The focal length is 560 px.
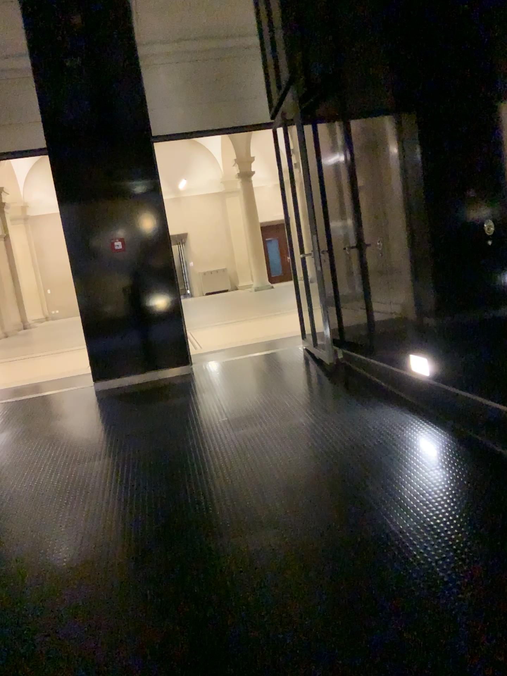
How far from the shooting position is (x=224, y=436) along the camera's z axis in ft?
12.8

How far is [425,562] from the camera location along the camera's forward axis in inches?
89.4

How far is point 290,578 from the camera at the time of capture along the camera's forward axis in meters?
2.30

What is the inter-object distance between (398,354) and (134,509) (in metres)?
2.13

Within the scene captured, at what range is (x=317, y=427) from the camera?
12.5 ft

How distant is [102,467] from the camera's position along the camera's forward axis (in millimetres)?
3678

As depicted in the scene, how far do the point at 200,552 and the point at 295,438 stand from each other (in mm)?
1258

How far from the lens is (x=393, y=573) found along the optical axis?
7.34 feet

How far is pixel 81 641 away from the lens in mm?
2111

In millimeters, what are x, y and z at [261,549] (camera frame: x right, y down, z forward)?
(42, 996, 2559)

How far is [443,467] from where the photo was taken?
3129mm

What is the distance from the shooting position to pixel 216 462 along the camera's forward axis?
3541mm

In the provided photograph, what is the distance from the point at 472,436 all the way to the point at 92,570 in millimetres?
2327

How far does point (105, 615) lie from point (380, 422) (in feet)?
7.14

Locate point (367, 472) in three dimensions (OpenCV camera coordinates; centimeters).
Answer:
(64, 79, 312)

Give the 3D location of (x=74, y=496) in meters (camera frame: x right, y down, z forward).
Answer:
(-1.05, 0.98, 3.31)
